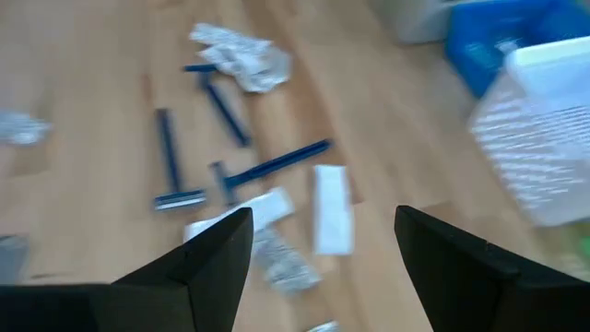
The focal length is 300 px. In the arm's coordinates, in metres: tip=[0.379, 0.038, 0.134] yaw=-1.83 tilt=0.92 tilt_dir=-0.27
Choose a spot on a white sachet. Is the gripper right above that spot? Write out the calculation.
White sachet: pixel (331, 221)
Spot straight below the gripper: (313, 284)
Gap right in the picture ≈ 0.017 m
Gap up in the picture ≈ 0.053 m
Picture right, in the arm's axes = (cos(yaw), sin(yaw)) = (cos(-1.83), sin(-1.83)) = (-0.256, -0.967)
Picture up, in the arm's axes = (-sin(yaw), cos(yaw)) = (0.967, -0.256)
Move = gap right × picture right + gap up × picture up = 0.017 × (-0.256, -0.967) + 0.053 × (0.967, -0.256) = (0.047, -0.030) m
Target = tip + move = (0.379, 0.038) + (0.047, -0.030) = (0.426, 0.008) m
Length of the move = √(0.047² + (-0.030)²) = 0.056 m
Lined up (within 0.02 m)? 0.056 ≥ 0.02, so no
